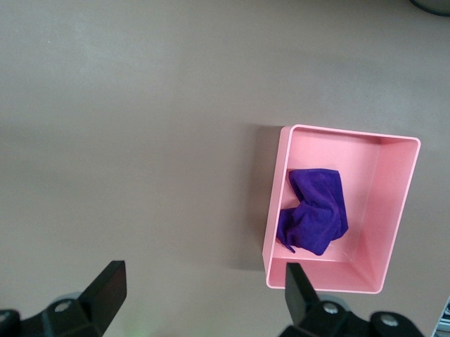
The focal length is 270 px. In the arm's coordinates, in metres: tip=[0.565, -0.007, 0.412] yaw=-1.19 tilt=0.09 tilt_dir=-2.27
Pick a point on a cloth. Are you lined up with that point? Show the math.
Cloth: at (308, 226)
Going straight down, the gripper lands at: (211, 159)
Offset right in the image ≈ 0.198 m
Offset up in the image ≈ -0.137 m
Image right, in the arm's axes = (cos(yaw), sin(yaw)) = (cos(-1.19), sin(-1.19)) = (0.372, -0.928)
Image up, in the arm's axes = (-sin(yaw), cos(yaw)) = (0.928, 0.372)
Move = offset right × image right + offset up × image up = 0.198 × (0.372, -0.928) + (-0.137) × (0.928, 0.372) = (-0.053, -0.235) m
New position = tip + move = (0.565, -0.007) + (-0.053, -0.235) = (0.512, -0.242) m
Length of the move = √((-0.053)² + (-0.235)²) = 0.241 m
Lined up (within 0.02 m)? 0.241 ≥ 0.02, so no
